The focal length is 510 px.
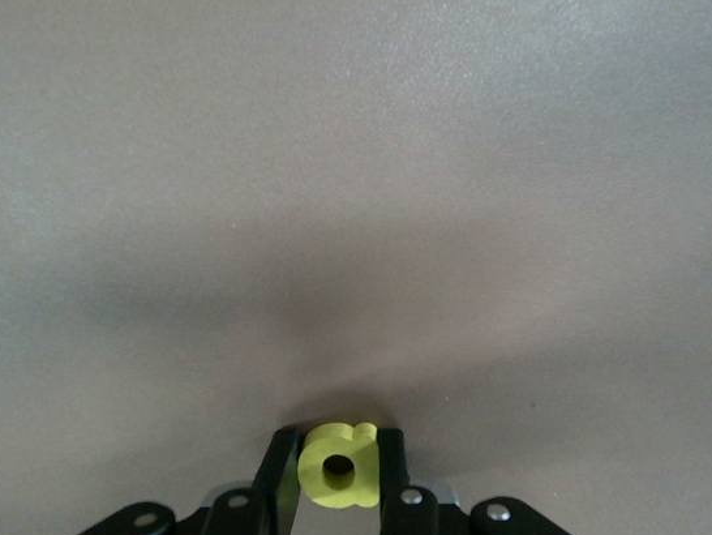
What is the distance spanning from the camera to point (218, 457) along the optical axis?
0.519 ft

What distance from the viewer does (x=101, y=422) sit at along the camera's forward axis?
0.156 metres

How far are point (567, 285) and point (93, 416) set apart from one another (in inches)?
5.81

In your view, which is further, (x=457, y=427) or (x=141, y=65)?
(x=457, y=427)

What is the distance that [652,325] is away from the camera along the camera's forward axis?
14.5 cm

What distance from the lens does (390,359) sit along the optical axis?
0.489ft

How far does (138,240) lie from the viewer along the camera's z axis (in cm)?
14.3

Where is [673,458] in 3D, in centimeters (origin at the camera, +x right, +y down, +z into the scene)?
(9.9, 6.0, 15.4)

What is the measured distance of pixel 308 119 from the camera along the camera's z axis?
13.5cm

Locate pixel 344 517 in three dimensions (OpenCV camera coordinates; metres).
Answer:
(-0.004, 0.080, 0.162)

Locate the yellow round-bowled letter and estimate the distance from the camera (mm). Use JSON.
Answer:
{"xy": [338, 473], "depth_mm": 155}

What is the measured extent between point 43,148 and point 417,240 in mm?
105

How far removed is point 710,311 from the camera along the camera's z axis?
143 millimetres

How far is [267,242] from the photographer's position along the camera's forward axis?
0.467 feet

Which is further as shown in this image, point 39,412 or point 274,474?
point 39,412

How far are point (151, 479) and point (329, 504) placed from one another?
2.31 inches

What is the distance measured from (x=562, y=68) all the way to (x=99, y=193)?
12.9 cm
